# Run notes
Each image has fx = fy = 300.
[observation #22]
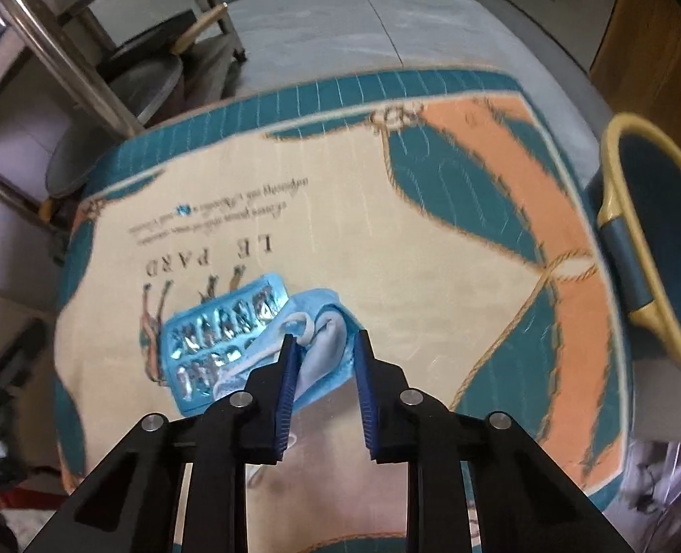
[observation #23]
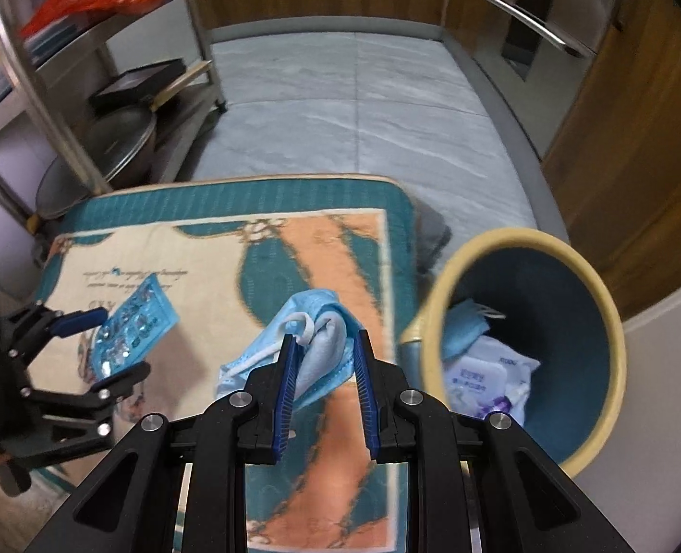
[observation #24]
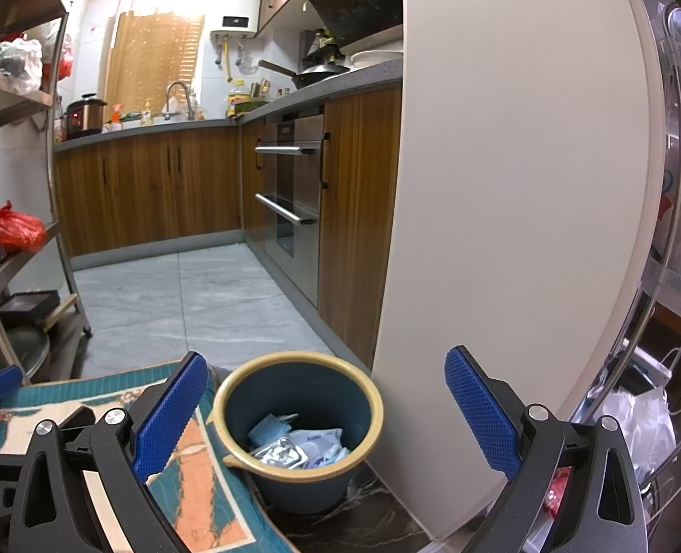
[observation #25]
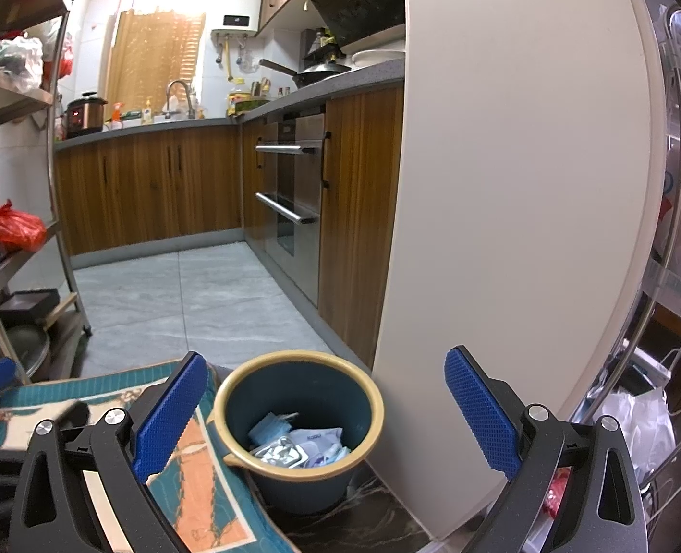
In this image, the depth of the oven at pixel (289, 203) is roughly 101.8 cm.
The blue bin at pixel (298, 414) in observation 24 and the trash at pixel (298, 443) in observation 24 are 6.5 cm apart.
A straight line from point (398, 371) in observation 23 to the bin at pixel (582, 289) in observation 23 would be 31.0 cm long.
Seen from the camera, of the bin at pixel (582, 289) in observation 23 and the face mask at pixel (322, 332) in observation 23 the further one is the bin.
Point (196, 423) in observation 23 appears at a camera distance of 6.7 cm.
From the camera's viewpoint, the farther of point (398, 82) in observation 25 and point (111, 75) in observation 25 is point (111, 75) in observation 25.
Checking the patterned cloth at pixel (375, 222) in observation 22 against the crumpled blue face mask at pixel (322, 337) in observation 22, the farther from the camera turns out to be the patterned cloth.
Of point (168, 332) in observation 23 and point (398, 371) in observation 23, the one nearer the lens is point (398, 371) in observation 23.
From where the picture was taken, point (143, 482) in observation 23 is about 4.0 cm away.
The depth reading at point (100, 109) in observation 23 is 51.1 cm.
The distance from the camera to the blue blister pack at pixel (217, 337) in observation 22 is 16.9 cm.
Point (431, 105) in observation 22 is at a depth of 20.9 cm.
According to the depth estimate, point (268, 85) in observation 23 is 84.2 cm from the camera.
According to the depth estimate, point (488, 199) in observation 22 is 18.1 cm from the camera.
